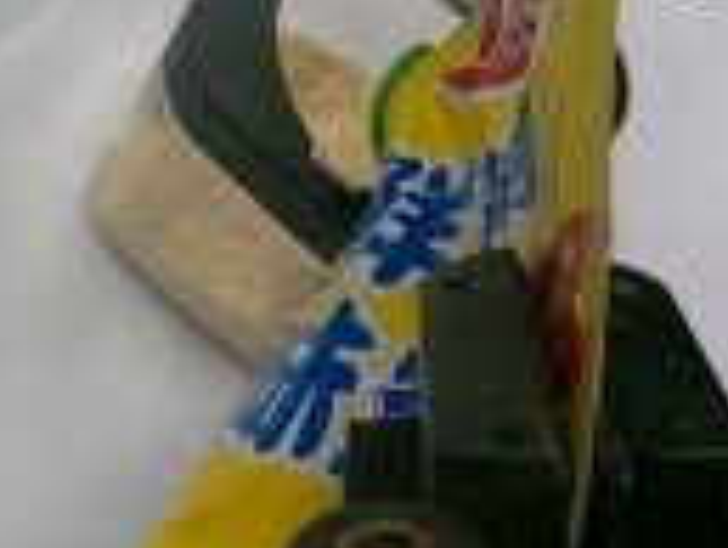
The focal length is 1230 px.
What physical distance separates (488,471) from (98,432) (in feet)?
0.629

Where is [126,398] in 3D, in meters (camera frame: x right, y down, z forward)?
(-0.051, 0.027, 0.267)

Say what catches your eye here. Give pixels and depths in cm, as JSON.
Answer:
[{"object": "jar", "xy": [273, 155], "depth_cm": 20.5}]

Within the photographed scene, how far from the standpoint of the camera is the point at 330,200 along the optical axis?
207 millimetres

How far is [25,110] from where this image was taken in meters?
0.275

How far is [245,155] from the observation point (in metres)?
0.208

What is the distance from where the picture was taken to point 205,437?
271 millimetres

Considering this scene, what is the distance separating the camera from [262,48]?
0.210 m

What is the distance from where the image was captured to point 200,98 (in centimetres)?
20.4

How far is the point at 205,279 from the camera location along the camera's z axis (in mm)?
255

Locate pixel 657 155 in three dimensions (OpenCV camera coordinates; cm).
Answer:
(8.4, -3.3, 34.7)

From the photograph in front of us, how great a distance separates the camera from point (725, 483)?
0.082 m
